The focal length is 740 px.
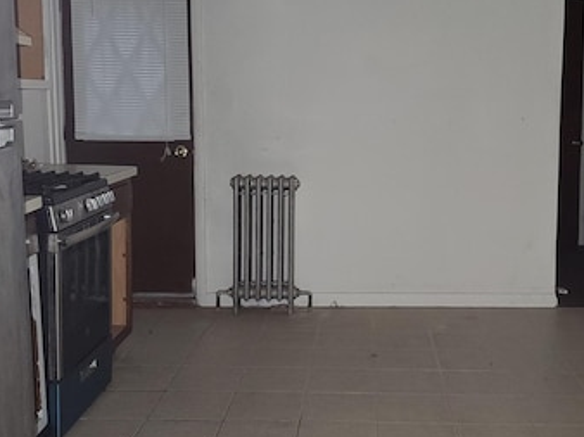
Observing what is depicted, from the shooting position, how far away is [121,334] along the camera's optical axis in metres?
3.58

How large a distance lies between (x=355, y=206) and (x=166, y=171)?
121 centimetres

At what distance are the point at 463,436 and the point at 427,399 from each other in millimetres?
378

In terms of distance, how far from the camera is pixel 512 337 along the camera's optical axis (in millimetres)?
4034

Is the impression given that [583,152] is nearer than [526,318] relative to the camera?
No

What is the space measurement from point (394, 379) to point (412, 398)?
24cm

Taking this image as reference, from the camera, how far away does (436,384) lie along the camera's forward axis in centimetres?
340

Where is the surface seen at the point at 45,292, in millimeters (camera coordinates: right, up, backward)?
(-872, -263, -2706)

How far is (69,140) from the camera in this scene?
4.74 m

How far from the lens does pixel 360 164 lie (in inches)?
181

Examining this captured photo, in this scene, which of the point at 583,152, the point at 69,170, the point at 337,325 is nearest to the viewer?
the point at 69,170

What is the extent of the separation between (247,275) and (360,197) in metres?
0.85

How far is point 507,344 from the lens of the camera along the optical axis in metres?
3.92

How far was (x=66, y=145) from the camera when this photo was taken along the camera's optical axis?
475 centimetres

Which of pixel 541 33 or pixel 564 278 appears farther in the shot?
pixel 564 278

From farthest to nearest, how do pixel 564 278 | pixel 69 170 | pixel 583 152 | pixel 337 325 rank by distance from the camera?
pixel 583 152, pixel 564 278, pixel 337 325, pixel 69 170

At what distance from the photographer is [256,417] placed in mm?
3084

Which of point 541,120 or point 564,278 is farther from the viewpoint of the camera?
point 564,278

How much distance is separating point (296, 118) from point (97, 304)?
1.94 metres

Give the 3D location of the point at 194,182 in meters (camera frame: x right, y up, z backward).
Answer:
(-0.61, 0.23, -4.69)

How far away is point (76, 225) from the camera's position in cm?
286

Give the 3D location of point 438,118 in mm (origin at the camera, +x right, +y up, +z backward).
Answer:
(906, 621, -4521)

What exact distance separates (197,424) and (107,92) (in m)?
2.42
